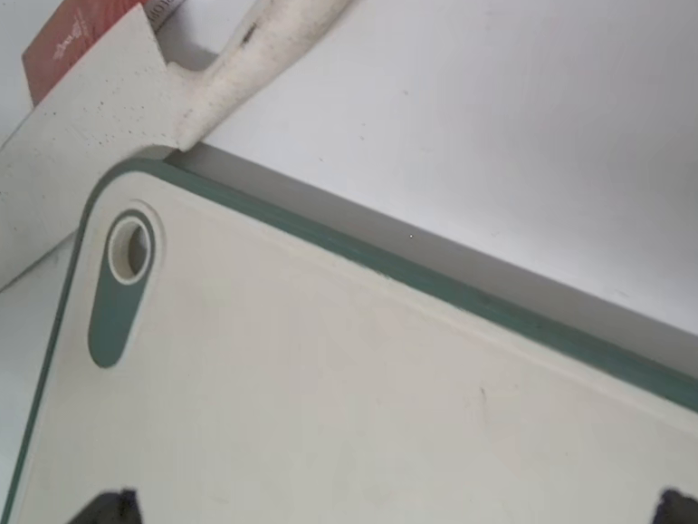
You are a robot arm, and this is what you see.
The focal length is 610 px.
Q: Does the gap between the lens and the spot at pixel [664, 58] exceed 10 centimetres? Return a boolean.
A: true
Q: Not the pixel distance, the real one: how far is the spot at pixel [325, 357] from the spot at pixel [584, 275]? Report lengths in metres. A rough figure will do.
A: As the crow flies, the spot at pixel [325, 357] to the spot at pixel [584, 275] is 0.09 metres.
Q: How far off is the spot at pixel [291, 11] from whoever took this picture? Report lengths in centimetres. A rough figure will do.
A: The spot at pixel [291, 11] lies at roughly 23 centimetres from the camera.
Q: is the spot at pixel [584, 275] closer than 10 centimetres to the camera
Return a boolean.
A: false
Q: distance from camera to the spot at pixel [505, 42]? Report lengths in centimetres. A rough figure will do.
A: The distance between the lens and the spot at pixel [505, 42] is 19 centimetres.
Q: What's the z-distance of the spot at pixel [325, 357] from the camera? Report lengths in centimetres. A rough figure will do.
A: The estimated depth of the spot at pixel [325, 357] from the camera is 22 centimetres.
